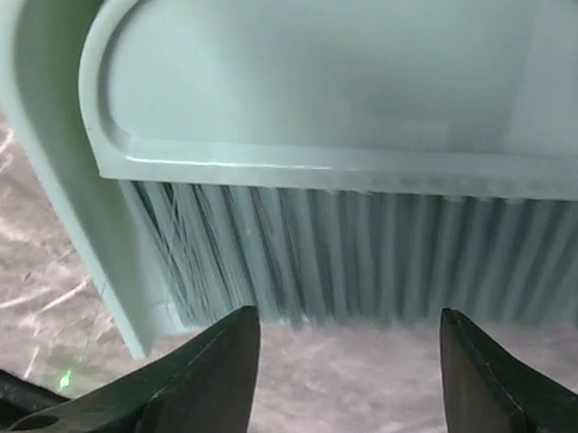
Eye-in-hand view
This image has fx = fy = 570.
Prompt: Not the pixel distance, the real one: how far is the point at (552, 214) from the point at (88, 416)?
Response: 0.106 meters

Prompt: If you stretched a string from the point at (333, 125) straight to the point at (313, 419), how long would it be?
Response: 0.140 meters

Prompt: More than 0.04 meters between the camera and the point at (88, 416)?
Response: yes

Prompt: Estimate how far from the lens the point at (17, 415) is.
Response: 0.213 meters

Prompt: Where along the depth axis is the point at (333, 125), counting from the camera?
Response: 0.116 meters

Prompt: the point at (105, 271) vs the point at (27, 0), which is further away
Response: the point at (105, 271)

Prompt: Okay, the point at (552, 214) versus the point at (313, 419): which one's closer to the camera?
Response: the point at (552, 214)

